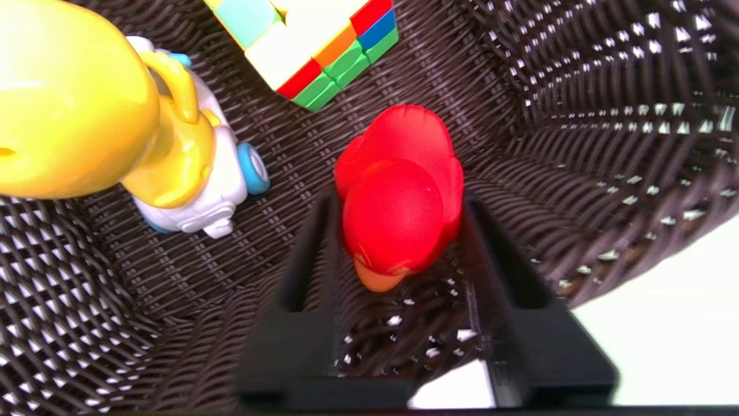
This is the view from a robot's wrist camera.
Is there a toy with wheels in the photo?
Yes, there is.
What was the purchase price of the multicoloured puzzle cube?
The price cannot be determined from the photo.
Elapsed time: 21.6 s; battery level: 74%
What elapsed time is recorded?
21.6 s
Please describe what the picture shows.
The picture shows a dark woven basket holding a red rubber duck, a multicoloured puzzle cube and a yellow and white wheeled toy, with dark gripper fingers at the lower edge.
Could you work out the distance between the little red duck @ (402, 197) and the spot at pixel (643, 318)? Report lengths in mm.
177 millimetres
